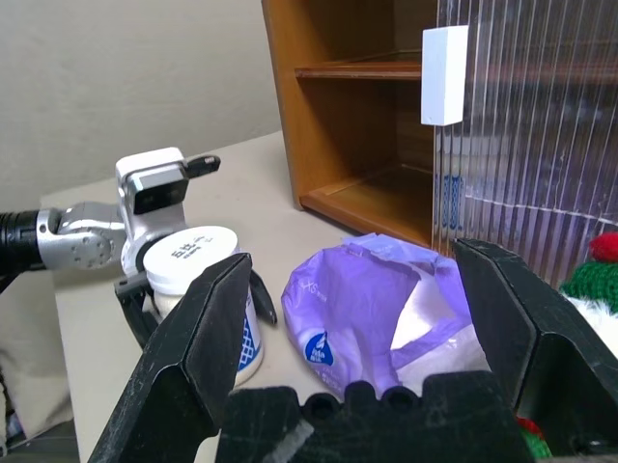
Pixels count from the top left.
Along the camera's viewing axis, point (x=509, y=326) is 7.6 centimetres out.
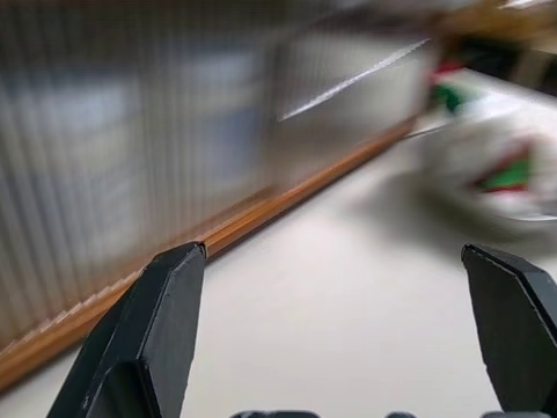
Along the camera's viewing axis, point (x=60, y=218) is 20.1 centimetres out.
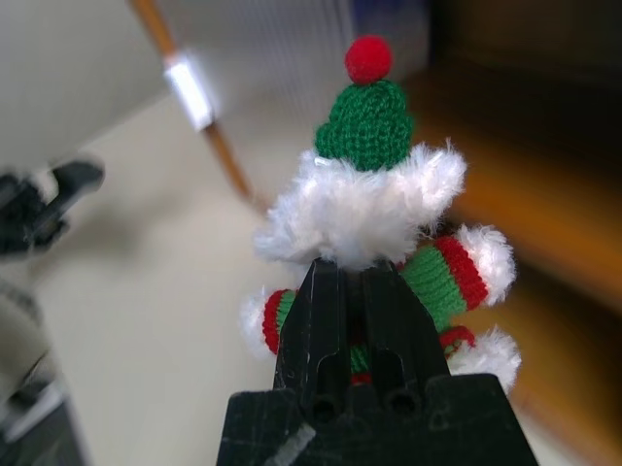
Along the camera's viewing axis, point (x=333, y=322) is 8.0 centimetres out.
